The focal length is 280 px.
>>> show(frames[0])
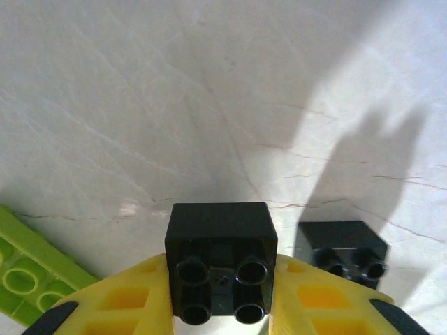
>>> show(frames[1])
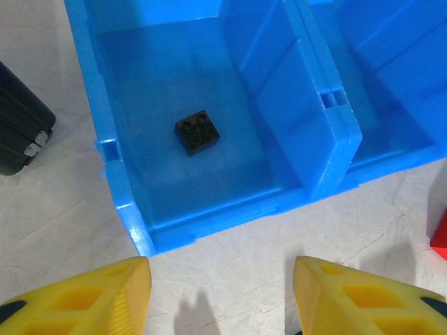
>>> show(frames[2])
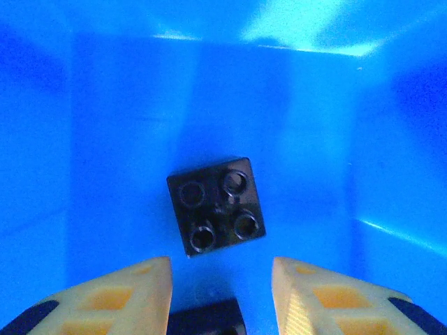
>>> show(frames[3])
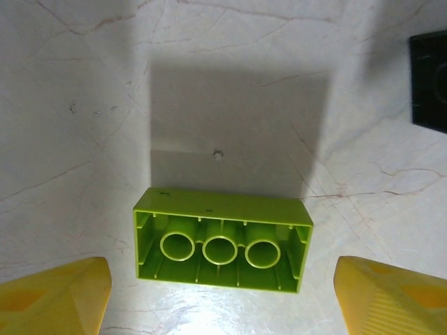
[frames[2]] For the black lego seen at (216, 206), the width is 31 mm.
